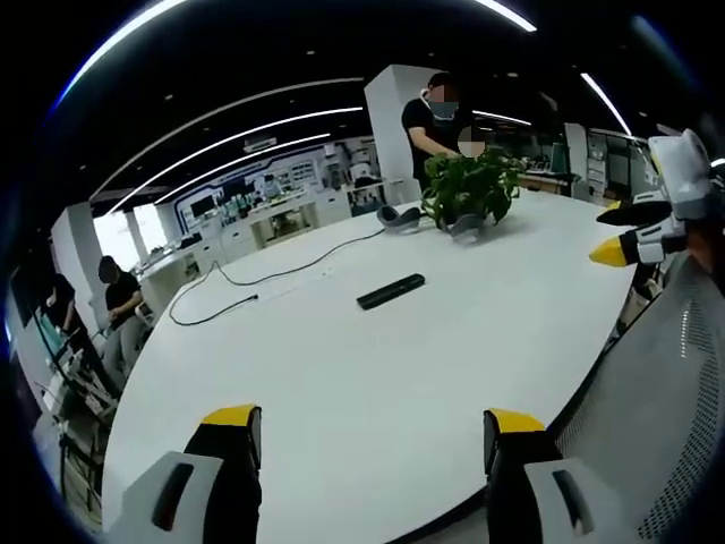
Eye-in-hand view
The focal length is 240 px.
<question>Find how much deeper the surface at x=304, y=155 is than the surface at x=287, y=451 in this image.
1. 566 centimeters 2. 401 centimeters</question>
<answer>2.</answer>
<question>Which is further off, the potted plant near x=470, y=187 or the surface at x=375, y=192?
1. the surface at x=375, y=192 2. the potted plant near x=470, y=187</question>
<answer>1.</answer>
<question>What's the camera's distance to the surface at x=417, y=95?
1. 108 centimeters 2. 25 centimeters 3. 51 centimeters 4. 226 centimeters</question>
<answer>4.</answer>
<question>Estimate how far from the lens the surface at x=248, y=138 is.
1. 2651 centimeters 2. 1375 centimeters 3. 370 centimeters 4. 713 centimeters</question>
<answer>3.</answer>
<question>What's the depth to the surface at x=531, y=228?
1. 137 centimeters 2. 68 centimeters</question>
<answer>2.</answer>
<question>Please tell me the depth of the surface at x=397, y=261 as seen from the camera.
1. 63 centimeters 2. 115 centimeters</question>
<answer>1.</answer>
